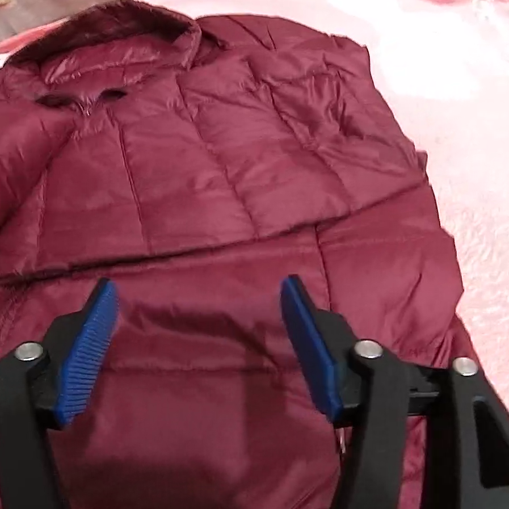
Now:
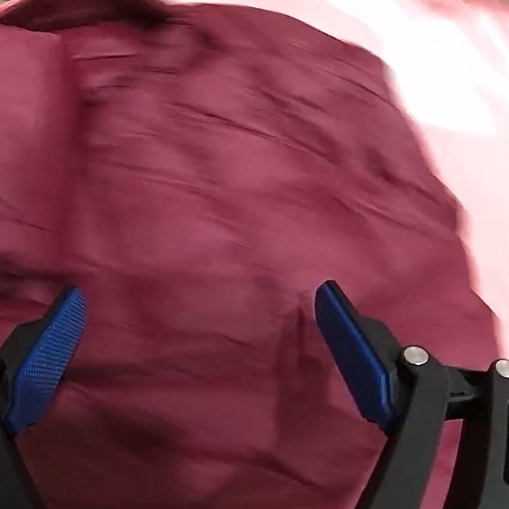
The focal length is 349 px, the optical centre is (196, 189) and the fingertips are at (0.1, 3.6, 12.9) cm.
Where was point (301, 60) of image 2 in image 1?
[291, 52]
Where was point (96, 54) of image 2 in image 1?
[128, 61]
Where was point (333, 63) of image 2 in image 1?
[318, 52]
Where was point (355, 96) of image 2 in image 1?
[333, 75]
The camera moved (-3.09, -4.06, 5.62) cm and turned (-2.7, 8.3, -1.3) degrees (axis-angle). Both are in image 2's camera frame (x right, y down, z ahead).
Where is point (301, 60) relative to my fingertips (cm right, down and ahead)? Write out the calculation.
Same point in image 1: (291, 52)
Lens distortion: noticeable, but triangulation still works here
Without the rotation = (291, 52) rotated by (2.7, -8.3, 1.3) degrees = (243, 39)
Parallax in x = 243 - 301 = -58 px
Pixels from centre = 243 - 196 = 47 px
Depth = (focal length * move right - pixels from centre * move ahead) / parallax = (349 * (-3.09) - 47 * 5.62) / (-58) = (-1078.41 - 264.14) / (-58) = -1342.55 / (-58) = 23.1 cm
Right of the camera ~ 7.6 cm
Down from the camera ~ -9.3 cm
From the fingertips = (right, down, depth) - fingertips = (7.6, -9.3, 23.1) - (0.1, 3.6, 12.9) = (7.5, -12.9, 10.2) cm
Between the fingers? no
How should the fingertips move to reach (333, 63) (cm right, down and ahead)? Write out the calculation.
Same point in image 1: (318, 52)
Lens distortion: noticeable, but triangulation still works here
Without the rotation = (318, 52) rotated by (2.7, -8.3, 1.3) degrees = (269, 41)
Parallax in x = 269 - 333 = -64 px
Pixels from centre = 269 - 196 = 73 px
Depth = (focal length * move right - pixels from centre * move ahead) / parallax = (349 * (-3.09) - 73 * 5.62) / (-64) = (-1078.41 - 410.26) / (-64) = -1488.67 / (-64) = 23.3 cm
Right of the camera ~ 10.2 cm
Down from the camera ~ -9.4 cm
From the fingertips = (right, down, depth) - fingertips = (10.2, -9.4, 23.3) - (0.1, 3.6, 12.9) = (10.1, -13.0, 10.4) cm
Between the fingers? no
